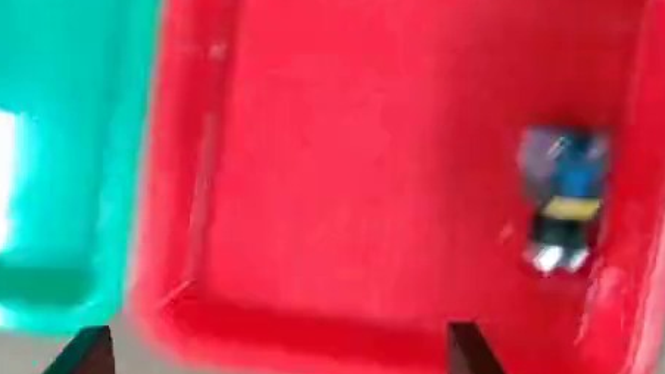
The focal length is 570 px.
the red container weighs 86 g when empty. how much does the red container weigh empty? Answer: 86 g
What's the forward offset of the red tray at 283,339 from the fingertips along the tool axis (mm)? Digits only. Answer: 126
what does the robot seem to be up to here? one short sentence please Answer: it seems to be picking up or placing a small object in a bin.
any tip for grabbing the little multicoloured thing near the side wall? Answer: grip gently, avoid hitting the wall
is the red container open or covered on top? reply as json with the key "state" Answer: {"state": "open"}
